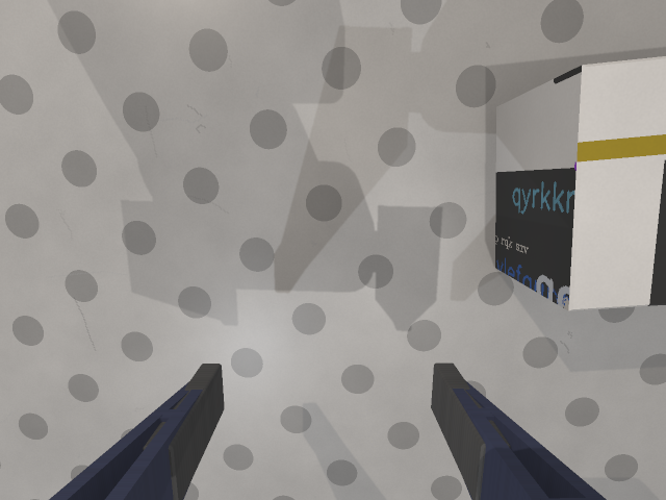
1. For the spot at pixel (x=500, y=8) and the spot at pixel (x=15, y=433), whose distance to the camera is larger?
spot at pixel (x=15, y=433)
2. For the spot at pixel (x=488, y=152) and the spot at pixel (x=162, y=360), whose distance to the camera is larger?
spot at pixel (x=162, y=360)
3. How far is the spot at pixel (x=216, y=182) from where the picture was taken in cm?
15.7
